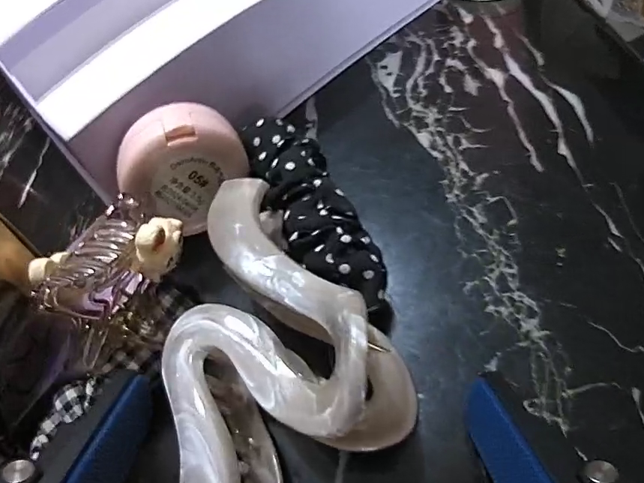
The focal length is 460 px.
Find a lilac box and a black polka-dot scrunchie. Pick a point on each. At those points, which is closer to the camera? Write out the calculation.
Lilac box: at (115, 0), depth ≈ 31.1 cm
Black polka-dot scrunchie: at (324, 233), depth ≈ 13.8 cm
Comparison: 13.8 < 31.1
Answer: black polka-dot scrunchie
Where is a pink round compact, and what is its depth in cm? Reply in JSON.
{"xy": [178, 152], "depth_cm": 14.9}
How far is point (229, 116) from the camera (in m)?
0.190
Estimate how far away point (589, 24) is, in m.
0.208
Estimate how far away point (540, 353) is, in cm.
12.4
